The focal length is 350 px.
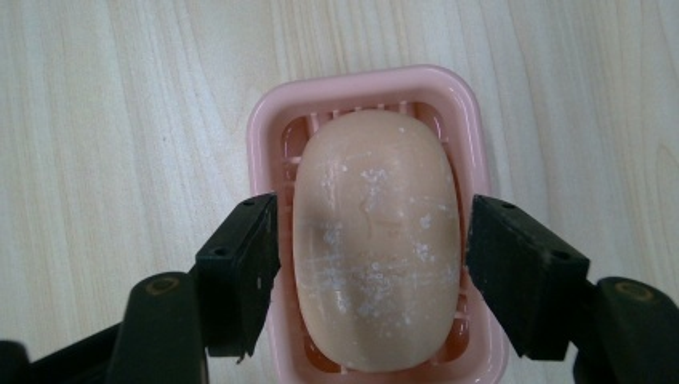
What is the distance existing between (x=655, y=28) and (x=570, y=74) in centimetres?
4.0

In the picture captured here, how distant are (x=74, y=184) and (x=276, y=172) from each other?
0.11 metres

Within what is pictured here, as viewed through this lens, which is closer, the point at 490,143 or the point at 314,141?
the point at 314,141

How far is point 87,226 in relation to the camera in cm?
16.5

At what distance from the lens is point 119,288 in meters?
0.16

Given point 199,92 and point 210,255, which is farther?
point 199,92

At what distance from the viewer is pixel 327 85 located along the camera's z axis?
12.5cm

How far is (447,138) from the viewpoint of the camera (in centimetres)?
12.8

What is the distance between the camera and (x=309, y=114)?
0.13 meters

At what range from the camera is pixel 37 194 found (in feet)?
0.55

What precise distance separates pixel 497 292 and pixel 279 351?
0.08 metres

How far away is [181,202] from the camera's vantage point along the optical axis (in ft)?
0.53

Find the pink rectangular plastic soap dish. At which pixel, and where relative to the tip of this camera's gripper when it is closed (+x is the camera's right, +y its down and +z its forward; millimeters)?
(265, 120), offset (-36, -32, 13)

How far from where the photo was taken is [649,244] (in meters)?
0.15

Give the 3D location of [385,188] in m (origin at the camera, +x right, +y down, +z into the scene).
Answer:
(0.015, -0.001, 0.112)

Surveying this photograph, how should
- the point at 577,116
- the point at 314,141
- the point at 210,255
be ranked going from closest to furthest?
the point at 210,255 → the point at 314,141 → the point at 577,116

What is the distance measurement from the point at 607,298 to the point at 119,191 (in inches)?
7.26

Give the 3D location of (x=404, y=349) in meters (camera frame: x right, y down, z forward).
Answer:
(0.022, 0.052, 0.115)
